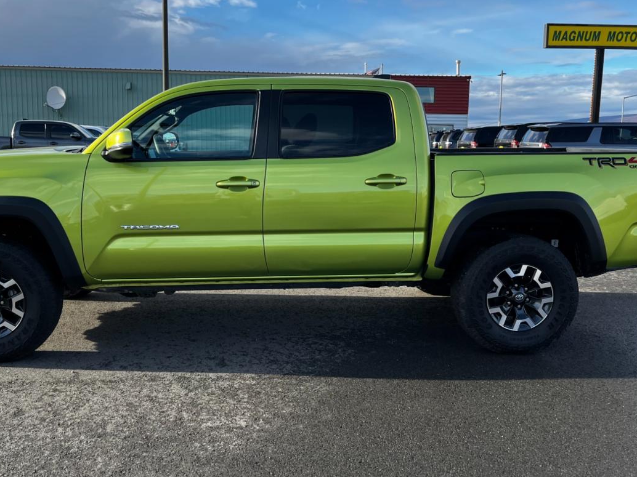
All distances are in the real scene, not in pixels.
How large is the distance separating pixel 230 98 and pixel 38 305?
192 centimetres

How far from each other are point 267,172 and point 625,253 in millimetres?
2619

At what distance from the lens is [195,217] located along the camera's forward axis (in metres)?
4.18

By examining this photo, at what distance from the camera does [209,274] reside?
170 inches

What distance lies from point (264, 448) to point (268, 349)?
1.47m

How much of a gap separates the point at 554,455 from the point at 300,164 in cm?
230

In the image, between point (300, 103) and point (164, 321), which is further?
point (164, 321)

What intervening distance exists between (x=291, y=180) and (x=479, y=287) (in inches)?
59.3

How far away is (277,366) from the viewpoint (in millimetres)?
4288

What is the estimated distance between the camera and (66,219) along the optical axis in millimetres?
4108

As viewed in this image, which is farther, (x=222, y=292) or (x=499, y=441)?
(x=222, y=292)

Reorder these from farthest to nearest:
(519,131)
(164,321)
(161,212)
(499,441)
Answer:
(519,131) → (164,321) → (161,212) → (499,441)

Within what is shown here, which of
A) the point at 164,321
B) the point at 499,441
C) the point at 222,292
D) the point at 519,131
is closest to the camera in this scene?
the point at 499,441

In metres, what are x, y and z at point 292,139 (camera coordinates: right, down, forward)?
(-0.18, -0.69, 4.38)

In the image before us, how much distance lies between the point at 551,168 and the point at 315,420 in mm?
2409

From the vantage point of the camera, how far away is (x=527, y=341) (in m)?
4.51

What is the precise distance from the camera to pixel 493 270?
4.48 meters

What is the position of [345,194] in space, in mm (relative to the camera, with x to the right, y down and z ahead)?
(182, -299, 4265)

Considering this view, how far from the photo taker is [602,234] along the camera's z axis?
4.54 metres

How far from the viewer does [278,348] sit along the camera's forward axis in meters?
4.64

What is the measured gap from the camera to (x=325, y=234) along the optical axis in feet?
14.2

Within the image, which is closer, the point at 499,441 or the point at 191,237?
the point at 499,441

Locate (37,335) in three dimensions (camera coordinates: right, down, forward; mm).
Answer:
(-1883, 649, 4191)
